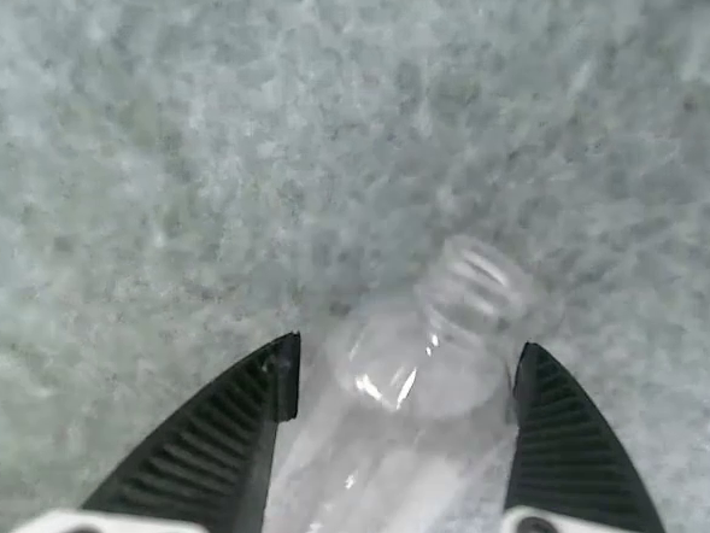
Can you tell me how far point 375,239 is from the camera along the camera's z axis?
12.3 cm

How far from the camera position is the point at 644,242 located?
0.119 meters

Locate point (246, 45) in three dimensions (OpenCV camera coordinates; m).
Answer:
(-0.021, -0.043, 0.107)

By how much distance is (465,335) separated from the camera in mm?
134

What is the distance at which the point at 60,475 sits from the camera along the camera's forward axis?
0.532 feet

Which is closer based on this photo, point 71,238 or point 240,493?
point 240,493

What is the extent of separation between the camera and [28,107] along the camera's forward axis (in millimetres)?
116

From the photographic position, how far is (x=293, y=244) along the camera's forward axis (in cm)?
12.5

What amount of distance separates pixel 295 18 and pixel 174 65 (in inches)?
1.04

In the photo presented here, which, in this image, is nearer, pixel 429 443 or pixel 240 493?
pixel 240 493

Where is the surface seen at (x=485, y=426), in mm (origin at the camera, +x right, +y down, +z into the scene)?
(35, 43, 145)

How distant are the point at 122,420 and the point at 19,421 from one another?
30 millimetres

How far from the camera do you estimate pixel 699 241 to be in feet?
0.388

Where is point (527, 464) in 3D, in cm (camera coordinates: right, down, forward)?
(2.9, 3.3, 9.2)

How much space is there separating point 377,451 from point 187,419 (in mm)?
60

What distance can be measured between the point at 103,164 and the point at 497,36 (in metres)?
0.086

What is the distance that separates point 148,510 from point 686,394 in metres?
0.127

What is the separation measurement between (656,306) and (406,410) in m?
0.064

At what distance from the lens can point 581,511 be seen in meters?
0.080

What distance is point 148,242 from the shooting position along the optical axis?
0.127 meters

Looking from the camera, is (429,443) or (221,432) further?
(429,443)
